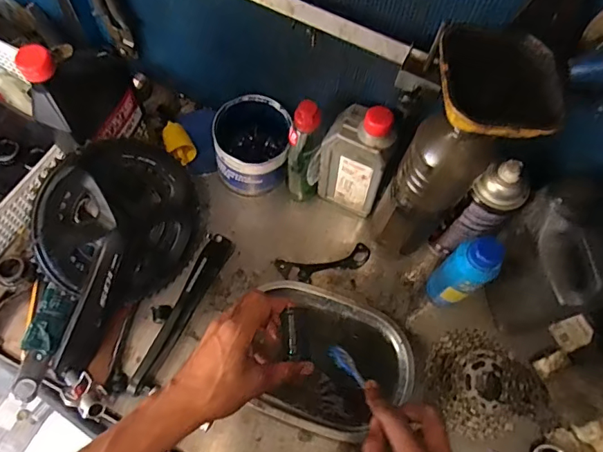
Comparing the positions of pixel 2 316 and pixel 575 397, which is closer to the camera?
pixel 575 397

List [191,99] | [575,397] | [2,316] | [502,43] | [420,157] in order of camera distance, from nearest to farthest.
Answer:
[502,43]
[420,157]
[575,397]
[2,316]
[191,99]

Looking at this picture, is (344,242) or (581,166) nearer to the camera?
(581,166)

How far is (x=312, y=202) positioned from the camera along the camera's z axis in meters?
0.65

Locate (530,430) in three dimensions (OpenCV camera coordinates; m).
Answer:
(0.270, 0.242, 0.547)

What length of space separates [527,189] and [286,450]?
385 mm

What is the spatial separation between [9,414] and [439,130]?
140.5cm

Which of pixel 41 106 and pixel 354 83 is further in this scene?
pixel 354 83

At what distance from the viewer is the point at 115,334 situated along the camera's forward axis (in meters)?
0.54

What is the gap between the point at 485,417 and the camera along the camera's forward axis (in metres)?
0.53

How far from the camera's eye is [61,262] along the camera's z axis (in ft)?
1.65

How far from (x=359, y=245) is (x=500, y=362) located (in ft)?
0.73

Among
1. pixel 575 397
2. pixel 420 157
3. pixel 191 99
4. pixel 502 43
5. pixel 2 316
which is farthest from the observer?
pixel 191 99

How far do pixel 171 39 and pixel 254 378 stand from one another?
0.46 m

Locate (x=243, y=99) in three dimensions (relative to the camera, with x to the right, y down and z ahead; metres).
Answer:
(-0.076, -0.165, 0.606)

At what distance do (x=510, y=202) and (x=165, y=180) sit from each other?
1.283 feet

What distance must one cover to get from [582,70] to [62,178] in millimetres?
484

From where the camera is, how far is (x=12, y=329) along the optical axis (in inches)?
22.43

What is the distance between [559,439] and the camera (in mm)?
539

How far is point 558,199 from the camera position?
46.5 centimetres

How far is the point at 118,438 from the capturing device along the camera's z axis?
0.38 meters

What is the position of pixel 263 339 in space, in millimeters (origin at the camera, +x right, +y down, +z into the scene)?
(-40, 119, 488)

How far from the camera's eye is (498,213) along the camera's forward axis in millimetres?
495
